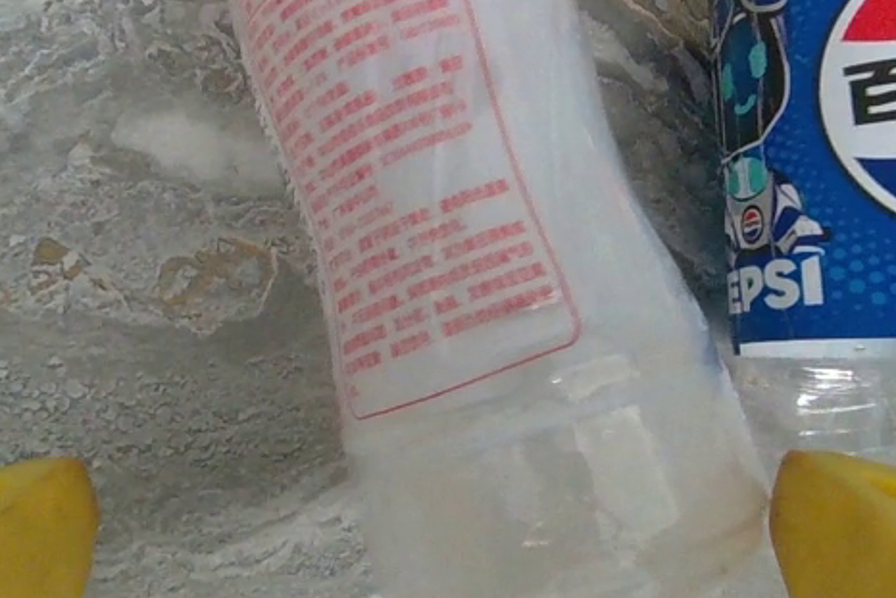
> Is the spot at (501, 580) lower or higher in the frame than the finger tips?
lower
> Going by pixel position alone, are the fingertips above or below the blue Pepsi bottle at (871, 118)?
below
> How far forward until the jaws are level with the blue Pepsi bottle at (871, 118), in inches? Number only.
1.6
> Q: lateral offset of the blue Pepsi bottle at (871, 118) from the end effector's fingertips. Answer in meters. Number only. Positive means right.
+0.067
